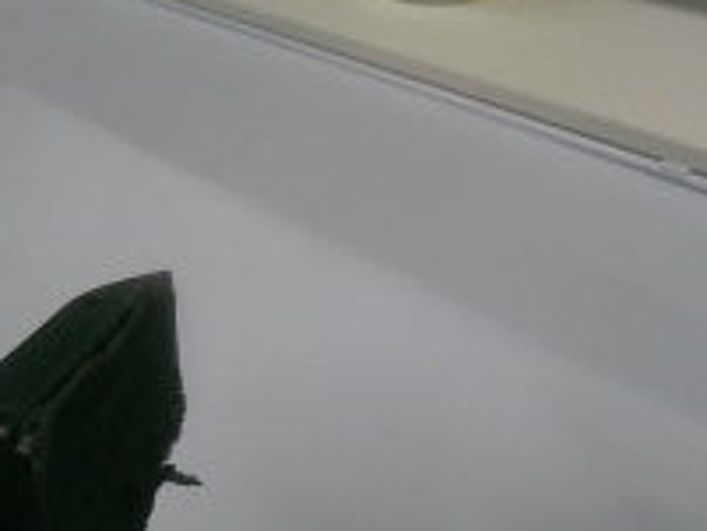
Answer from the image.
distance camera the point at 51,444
It's about 67 millimeters away.

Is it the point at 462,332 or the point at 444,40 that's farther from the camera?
The point at 444,40 is further.

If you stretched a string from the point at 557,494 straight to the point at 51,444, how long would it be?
It comes to 139 millimeters.

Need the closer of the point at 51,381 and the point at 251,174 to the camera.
The point at 51,381 is in front.

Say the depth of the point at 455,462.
Depth: 188 millimeters.

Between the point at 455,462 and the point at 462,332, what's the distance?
42 millimeters or so.

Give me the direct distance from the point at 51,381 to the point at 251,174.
My estimate is 219 millimeters.

